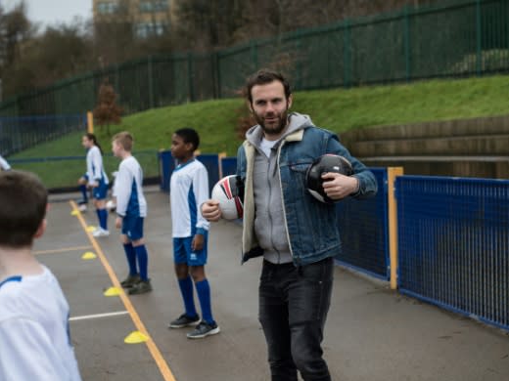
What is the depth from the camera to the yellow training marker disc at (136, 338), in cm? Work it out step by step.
Edge pixels: (123, 340), (147, 336)
True span parallel to the image plane ≈ 24.3 cm
Span in pixels = √((147 − 123)² + (340 − 336)²) = 24 px
Focal length ≈ 770 px
Depth = focal length × true span / span in pixels = 770 × 24.3 / 24 = 779.6 cm
